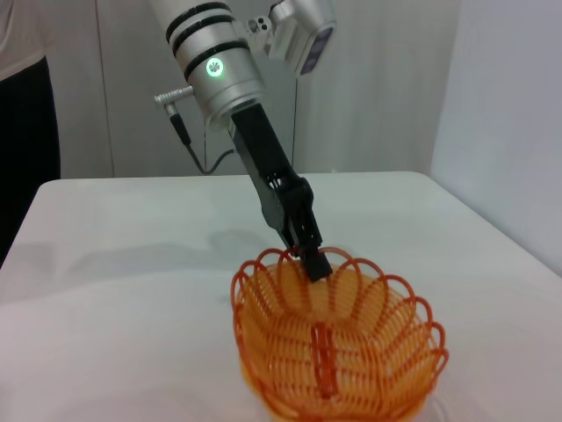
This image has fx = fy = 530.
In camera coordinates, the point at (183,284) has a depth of 553 mm.
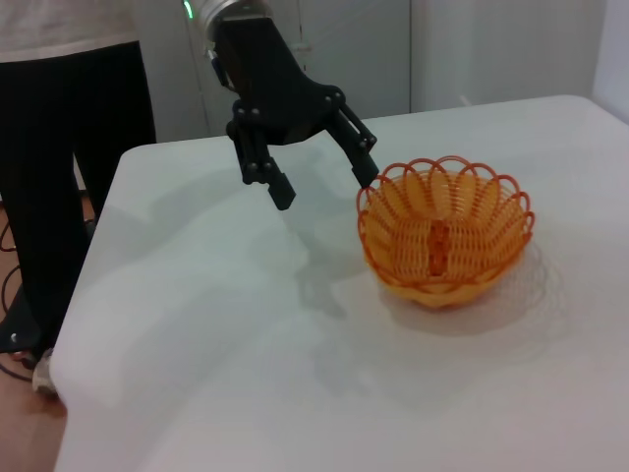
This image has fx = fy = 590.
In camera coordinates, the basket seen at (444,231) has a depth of 531 mm.
